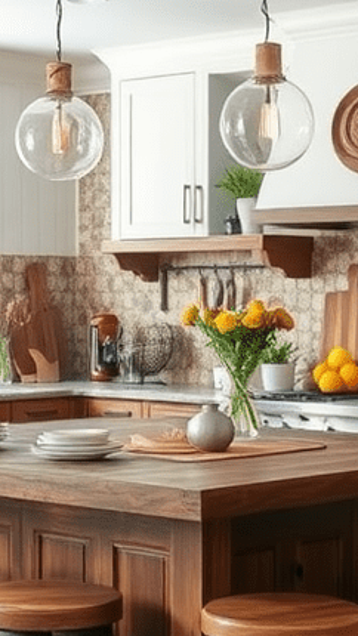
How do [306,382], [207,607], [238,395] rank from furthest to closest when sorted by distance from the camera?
1. [306,382]
2. [238,395]
3. [207,607]

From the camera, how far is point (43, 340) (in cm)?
799

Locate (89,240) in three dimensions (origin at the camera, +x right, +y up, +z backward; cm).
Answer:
(-48, 42, -832)

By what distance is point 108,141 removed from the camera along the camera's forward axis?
317 inches

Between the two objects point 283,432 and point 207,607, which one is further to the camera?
point 283,432

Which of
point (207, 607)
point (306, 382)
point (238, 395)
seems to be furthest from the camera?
point (306, 382)

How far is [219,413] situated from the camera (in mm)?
4138

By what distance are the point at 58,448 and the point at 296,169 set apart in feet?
10.2

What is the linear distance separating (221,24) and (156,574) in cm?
384

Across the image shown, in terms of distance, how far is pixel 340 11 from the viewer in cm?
656

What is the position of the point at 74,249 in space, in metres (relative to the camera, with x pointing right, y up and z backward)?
(-0.57, 0.37, -8.36)

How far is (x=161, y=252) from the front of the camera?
7.58m

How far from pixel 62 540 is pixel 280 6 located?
334 centimetres

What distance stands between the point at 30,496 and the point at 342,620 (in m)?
0.80

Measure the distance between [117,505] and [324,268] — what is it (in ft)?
12.7

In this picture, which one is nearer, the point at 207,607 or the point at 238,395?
the point at 207,607

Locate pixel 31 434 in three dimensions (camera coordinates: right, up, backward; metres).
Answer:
(-0.44, -0.35, -4.61)

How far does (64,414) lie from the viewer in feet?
24.1

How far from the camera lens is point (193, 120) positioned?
24.1 feet

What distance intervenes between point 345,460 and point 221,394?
10.5 ft

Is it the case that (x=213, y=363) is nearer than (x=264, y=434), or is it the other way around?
(x=264, y=434)

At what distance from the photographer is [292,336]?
7314mm

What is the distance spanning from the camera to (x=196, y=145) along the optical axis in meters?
7.31
